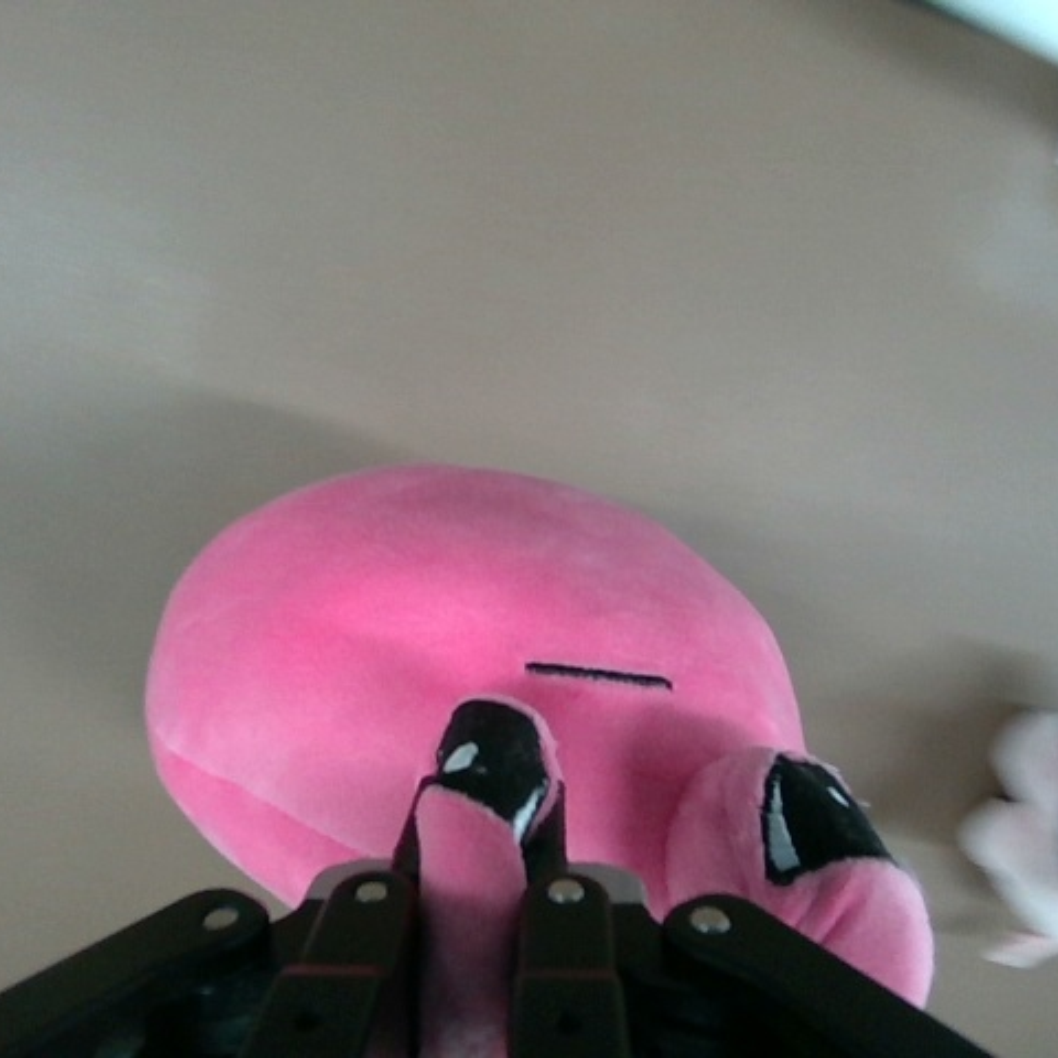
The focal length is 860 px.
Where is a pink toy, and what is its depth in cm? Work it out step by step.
Position in the image: (375, 600)
Endpoints: (171, 792), (798, 719)
Span in the image = sqrt((798 - 171)^2 + (792 - 719)^2) = 631 px
Actual span ≈ 14.2 cm
Depth = focal length * actual span / span in the image = 860 * 14.2 / 631 = 19.4 cm
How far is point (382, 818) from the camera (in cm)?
17.2
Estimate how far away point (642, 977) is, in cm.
10.8
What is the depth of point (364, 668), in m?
0.18
